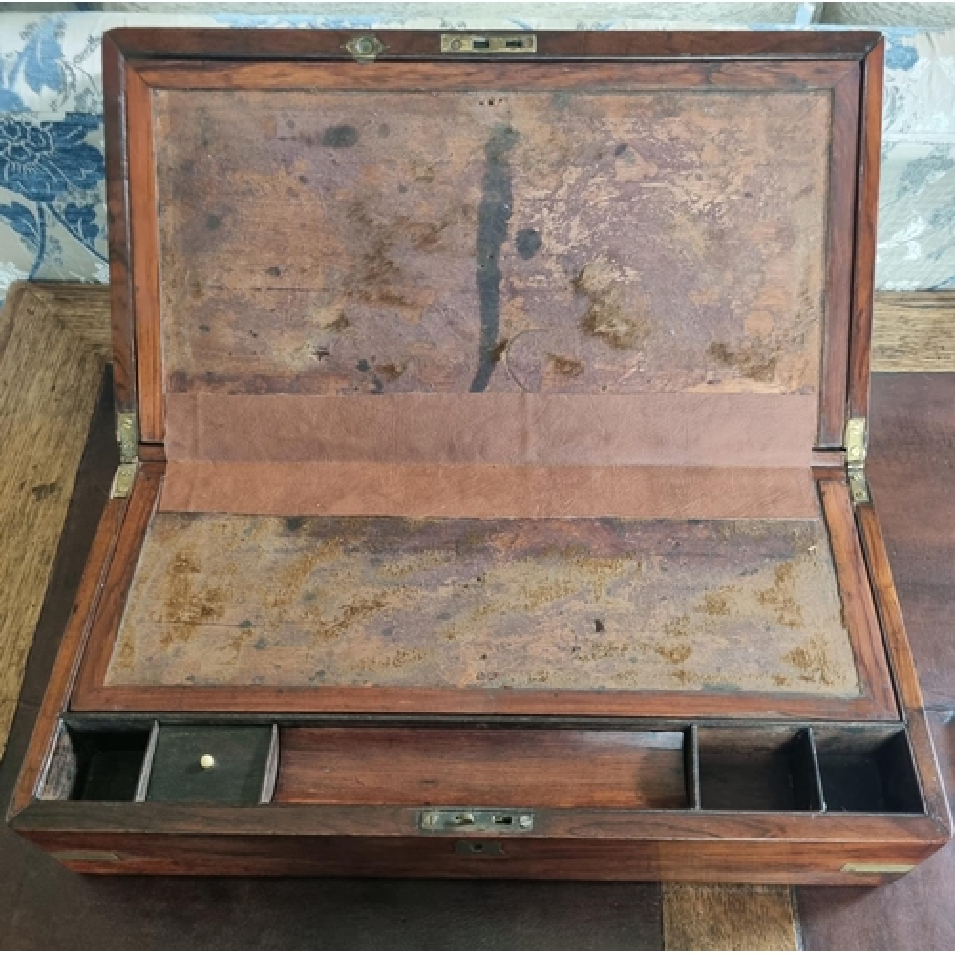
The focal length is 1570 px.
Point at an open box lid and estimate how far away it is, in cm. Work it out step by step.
Location: (495, 243)
Edges: (111, 243), (873, 249)
Size in pixels = sqrt((873 - 111)^2 + (249 - 243)^2) = 762 px
Real size: about 42.0 cm
Distance from the camera = focal length * real size / size in pixels = 1570 * 42.0 / 762 = 86.5 cm
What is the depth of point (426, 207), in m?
0.863
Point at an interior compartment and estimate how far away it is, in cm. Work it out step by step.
Location: (482, 766)
Edges: (283, 766), (680, 770)
Size in pixels = sqrt((680 - 283)^2 + (770 - 766)^2) = 397 px
Real size: about 20.3 cm
Distance from the camera = focal length * real size / size in pixels = 1570 * 20.3 / 397 = 80.3 cm
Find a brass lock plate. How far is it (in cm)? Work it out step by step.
Location: (476, 820)
Edges: (419, 818), (533, 822)
Size in pixels = sqrt((533 - 419)^2 + (822 - 818)^2) = 114 px
Real size: about 5.5 cm
Distance from the camera = focal length * real size / size in pixels = 1570 * 5.5 / 114 = 75.7 cm
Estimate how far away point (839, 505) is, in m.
0.853
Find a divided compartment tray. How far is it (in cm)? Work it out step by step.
Location: (489, 764)
Edges: (54, 764), (917, 780)
Size in pixels = sqrt((917 - 54)^2 + (780 - 764)^2) = 863 px
Real size: about 44.0 cm
Distance from the camera = focal length * real size / size in pixels = 1570 * 44.0 / 863 = 80.0 cm
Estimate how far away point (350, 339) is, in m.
0.872
